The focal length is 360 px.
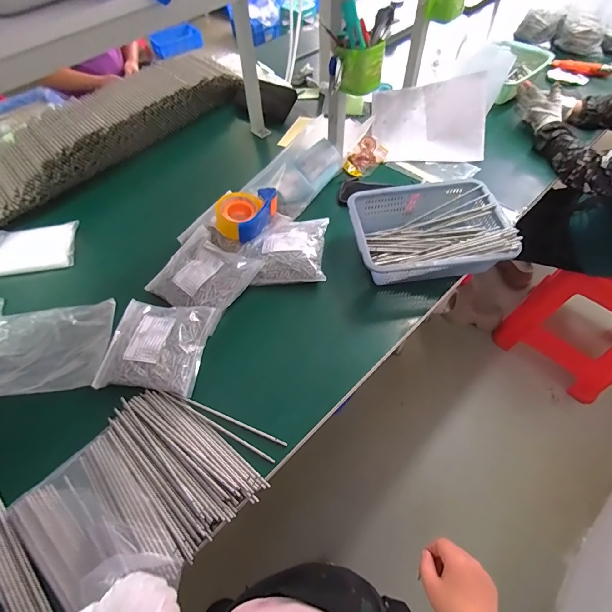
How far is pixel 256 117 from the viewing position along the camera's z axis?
1.046m

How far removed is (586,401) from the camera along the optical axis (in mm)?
1258

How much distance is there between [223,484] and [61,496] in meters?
0.249

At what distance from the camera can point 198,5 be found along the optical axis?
21.46 inches

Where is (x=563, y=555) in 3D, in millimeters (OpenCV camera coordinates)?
(745, 723, 1047)

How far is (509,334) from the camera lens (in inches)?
54.09

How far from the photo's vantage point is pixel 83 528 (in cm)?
53.0

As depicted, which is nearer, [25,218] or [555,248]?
[25,218]

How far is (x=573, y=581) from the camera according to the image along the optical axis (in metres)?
0.961

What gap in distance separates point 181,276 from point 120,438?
0.329 meters

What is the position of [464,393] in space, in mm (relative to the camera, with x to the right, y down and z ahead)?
(570, 317, 1303)

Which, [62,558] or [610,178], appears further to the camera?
[610,178]

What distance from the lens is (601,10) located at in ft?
3.702

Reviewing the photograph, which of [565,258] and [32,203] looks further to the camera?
[565,258]

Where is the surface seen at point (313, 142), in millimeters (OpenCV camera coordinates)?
(20, -416, 919)

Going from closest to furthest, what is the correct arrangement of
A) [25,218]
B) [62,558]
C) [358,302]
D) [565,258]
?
[62,558]
[358,302]
[25,218]
[565,258]

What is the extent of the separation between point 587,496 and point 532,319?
572mm

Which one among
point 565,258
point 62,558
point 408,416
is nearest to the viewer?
point 62,558

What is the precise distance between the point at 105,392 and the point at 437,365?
1.121 metres

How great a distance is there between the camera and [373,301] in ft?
2.464

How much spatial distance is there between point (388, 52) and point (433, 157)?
27.03 inches

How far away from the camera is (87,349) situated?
71.2cm

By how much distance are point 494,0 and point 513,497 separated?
1942mm
